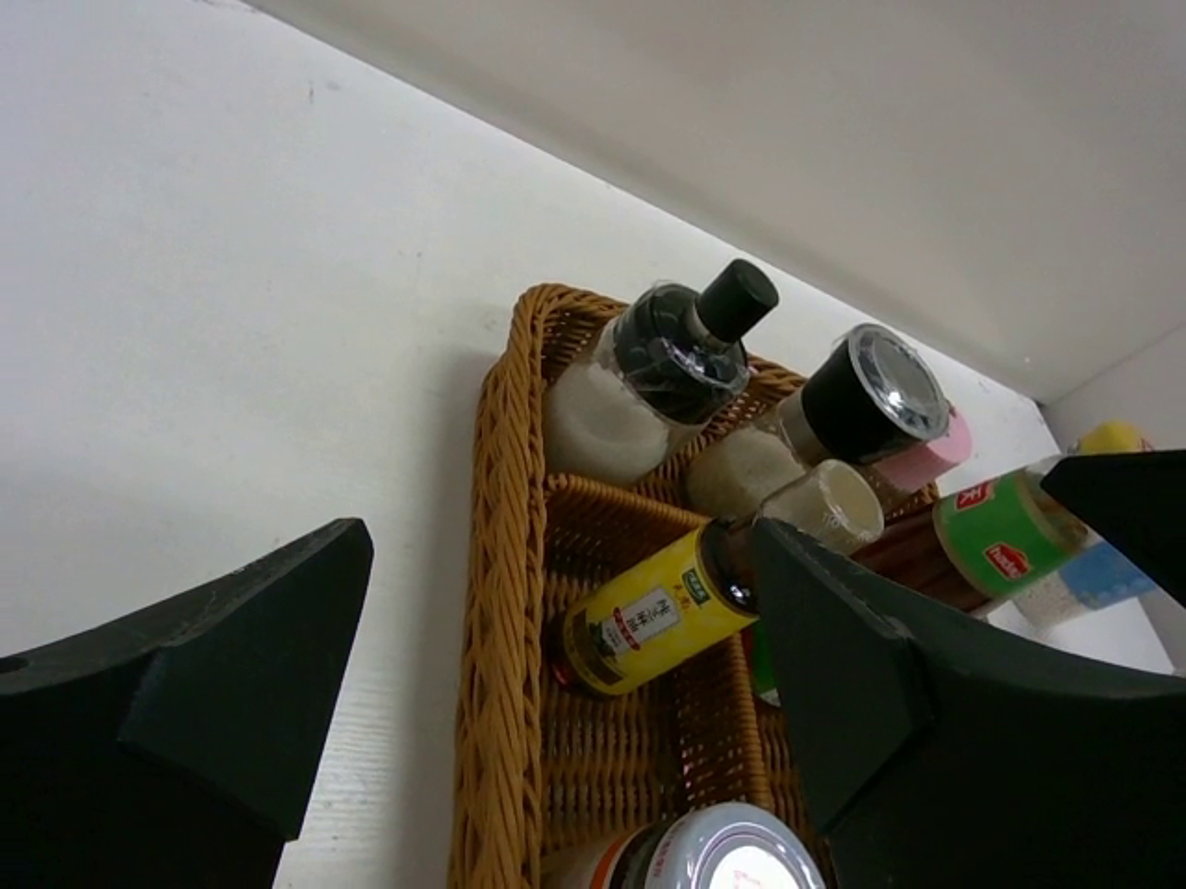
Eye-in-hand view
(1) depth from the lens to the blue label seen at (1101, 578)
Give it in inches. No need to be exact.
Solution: 20 in
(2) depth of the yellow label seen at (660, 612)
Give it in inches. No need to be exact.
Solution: 10 in
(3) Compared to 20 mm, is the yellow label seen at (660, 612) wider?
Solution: yes
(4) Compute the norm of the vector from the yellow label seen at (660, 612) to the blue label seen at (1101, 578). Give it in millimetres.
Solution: 427 mm
